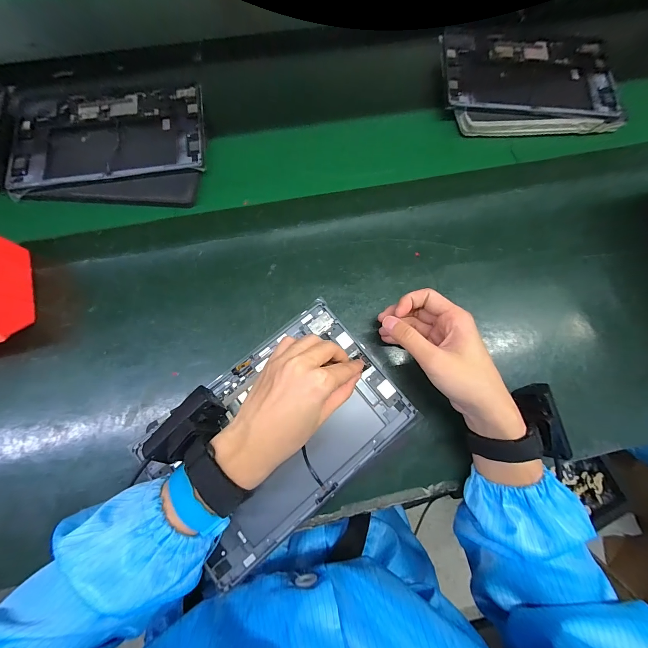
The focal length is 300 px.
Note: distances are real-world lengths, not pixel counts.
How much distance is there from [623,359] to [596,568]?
237mm

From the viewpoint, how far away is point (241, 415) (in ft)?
0.854

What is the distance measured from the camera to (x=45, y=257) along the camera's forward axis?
37.4cm

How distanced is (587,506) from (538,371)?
488 mm

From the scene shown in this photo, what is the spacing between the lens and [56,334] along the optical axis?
356 millimetres

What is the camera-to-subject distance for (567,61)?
465 millimetres

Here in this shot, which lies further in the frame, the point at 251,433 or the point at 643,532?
the point at 643,532

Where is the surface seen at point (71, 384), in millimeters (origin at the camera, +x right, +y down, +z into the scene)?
(-290, 70, 339)

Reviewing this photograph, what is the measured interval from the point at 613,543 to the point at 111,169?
1.472m

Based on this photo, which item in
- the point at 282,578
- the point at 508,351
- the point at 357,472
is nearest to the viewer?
the point at 282,578

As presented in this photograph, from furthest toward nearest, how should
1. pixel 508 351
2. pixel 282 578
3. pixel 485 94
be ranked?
pixel 485 94 → pixel 508 351 → pixel 282 578

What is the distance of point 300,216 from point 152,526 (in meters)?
0.356

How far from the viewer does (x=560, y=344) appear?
0.362 metres

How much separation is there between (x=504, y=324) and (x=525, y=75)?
411 millimetres

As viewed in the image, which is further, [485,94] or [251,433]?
[485,94]

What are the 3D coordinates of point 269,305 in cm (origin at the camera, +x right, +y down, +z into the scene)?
(-6.9, -2.3, 37.1)

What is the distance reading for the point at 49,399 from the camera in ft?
1.101

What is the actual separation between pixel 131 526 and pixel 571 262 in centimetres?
56.3

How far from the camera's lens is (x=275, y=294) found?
0.376m

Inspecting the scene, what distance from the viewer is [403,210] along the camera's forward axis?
40.8cm

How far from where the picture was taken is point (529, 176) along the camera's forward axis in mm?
433

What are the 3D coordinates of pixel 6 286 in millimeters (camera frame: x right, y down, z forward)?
(-347, -41, 323)
